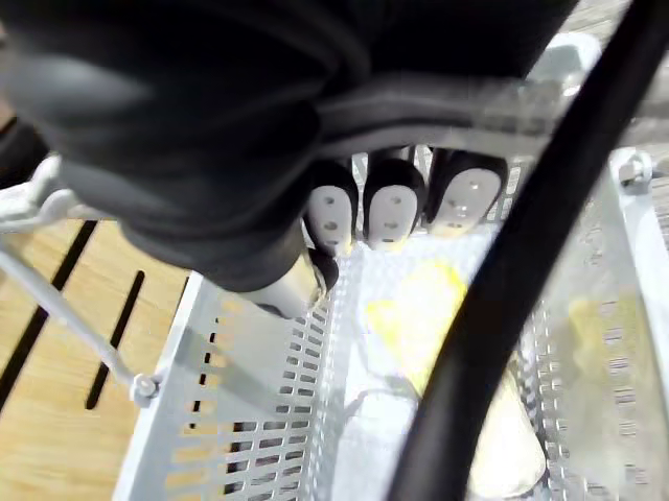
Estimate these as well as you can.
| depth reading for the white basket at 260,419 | 26.9 centimetres. |
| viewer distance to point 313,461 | 31.8 centimetres. |
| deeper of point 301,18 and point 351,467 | Point 351,467. |
